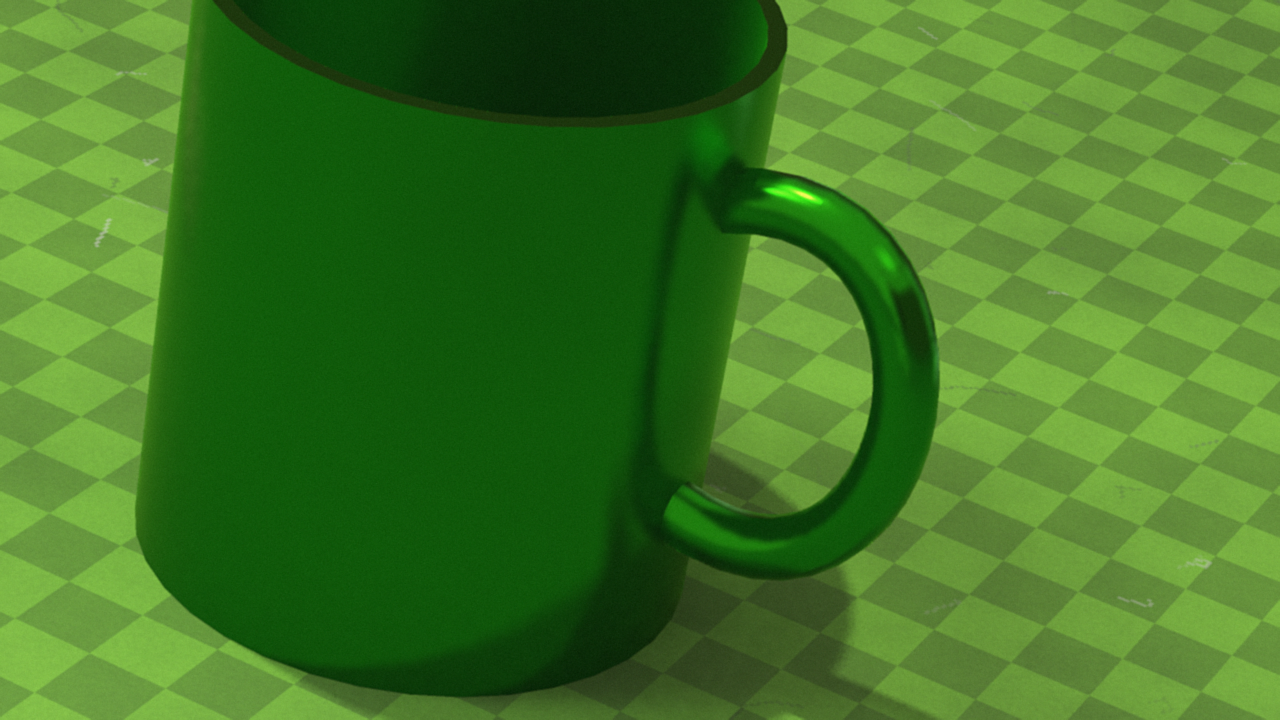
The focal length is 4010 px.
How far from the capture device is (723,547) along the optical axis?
1.971ft

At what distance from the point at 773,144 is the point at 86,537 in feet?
0.681

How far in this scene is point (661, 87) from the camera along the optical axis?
0.627m

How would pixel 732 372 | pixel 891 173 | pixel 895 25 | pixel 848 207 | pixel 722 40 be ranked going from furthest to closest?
pixel 895 25, pixel 891 173, pixel 732 372, pixel 722 40, pixel 848 207

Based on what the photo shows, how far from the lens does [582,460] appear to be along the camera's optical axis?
1.914 ft

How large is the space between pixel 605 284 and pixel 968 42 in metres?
0.285

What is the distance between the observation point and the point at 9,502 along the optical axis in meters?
0.625

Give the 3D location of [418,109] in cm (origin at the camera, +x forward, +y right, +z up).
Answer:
(55.0, -3.0, 3.4)

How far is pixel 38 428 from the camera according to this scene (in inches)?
25.41

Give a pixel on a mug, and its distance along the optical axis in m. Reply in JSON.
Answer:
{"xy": [485, 333], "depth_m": 0.567}

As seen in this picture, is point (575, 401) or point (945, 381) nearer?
point (575, 401)

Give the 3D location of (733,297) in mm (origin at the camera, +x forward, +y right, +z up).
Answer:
(598, 14, 9)

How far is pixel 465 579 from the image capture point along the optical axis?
0.587 m

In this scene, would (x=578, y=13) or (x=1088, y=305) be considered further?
(x=1088, y=305)

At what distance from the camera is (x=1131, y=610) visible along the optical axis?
0.650 metres

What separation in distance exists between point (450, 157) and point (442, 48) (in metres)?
0.087

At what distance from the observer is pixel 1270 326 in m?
0.746
